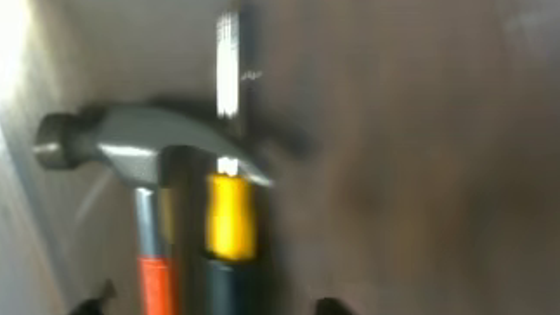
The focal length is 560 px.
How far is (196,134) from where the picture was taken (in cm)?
16.4

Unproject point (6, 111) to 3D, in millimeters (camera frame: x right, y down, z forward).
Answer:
(-87, -15, 170)

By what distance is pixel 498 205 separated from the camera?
17.9cm

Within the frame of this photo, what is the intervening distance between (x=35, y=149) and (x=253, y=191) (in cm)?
7.0

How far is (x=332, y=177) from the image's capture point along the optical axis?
17.6 centimetres

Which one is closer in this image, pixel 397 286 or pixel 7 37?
pixel 7 37

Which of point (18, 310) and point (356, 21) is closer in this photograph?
point (356, 21)

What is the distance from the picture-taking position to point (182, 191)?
172 millimetres

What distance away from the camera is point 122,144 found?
163mm

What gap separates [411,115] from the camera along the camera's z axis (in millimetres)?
172

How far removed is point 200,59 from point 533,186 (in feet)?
0.349

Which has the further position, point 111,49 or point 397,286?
point 397,286

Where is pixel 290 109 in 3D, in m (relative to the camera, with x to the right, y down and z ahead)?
(0.003, -0.014, 0.171)

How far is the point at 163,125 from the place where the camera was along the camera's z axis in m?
0.165

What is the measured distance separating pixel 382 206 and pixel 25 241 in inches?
4.61

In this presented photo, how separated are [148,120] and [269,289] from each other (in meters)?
0.068

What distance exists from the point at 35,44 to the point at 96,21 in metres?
0.021

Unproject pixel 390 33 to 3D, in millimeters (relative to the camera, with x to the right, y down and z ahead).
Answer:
(31, -36, 166)

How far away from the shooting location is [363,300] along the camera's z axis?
0.187 m

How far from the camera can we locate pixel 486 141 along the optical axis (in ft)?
0.572

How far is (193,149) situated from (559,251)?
0.116m
